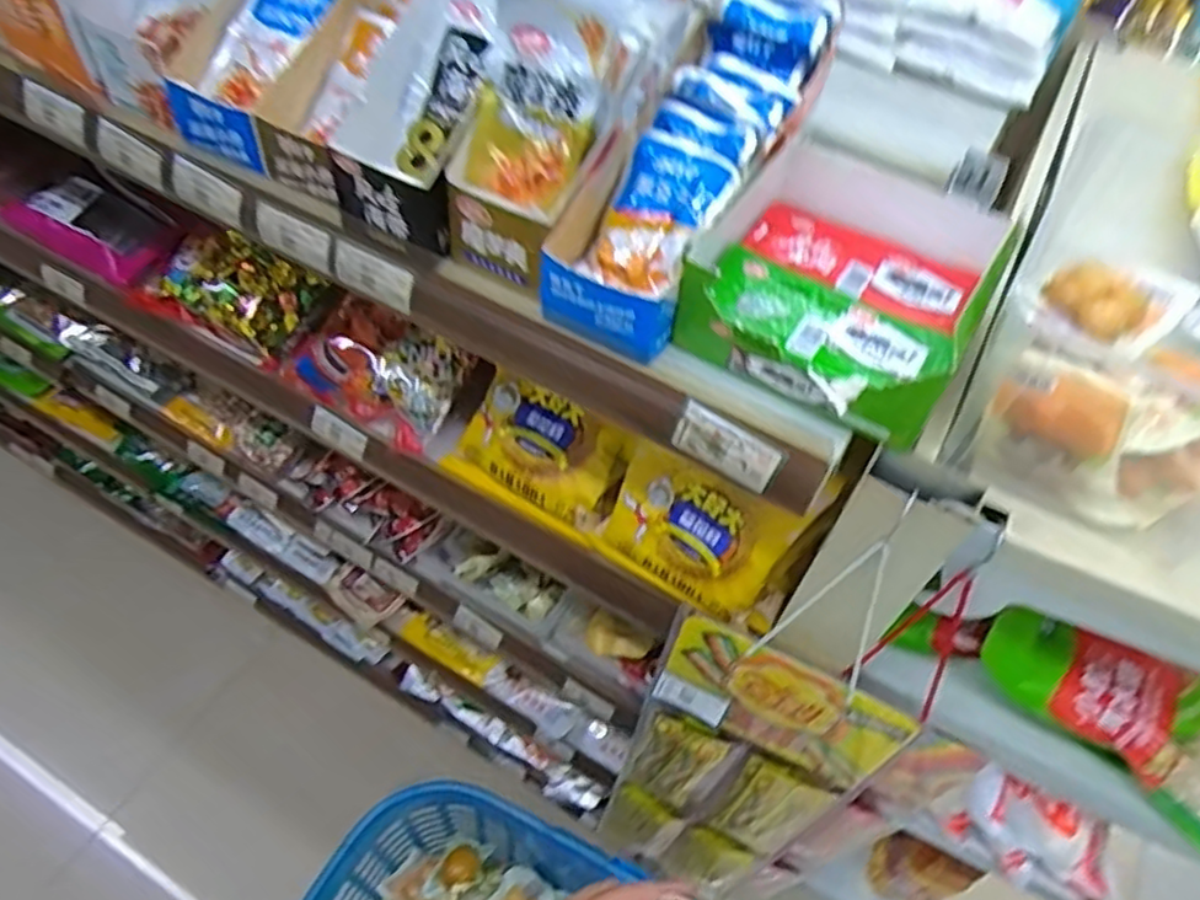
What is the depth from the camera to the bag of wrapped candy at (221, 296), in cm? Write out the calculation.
Opposite edges: (169, 257), (309, 330)
True size across the line of sight: about 14.3 cm
Apparent size = sqrt((309 - 169)^2 + (330 - 257)^2) = 158 px
Focal length: about 810 px
Depth = focal length * true size / apparent size = 810 * 14.3 / 158 = 73.3 cm
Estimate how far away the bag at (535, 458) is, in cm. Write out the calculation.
Opposite edges: (472, 417), (617, 496)
True size across the line of sight: about 13.6 cm
Apparent size = sqrt((617 - 472)^2 + (496 - 417)^2) = 165 px
Depth = focal length * true size / apparent size = 810 * 13.6 / 165 = 66.8 cm
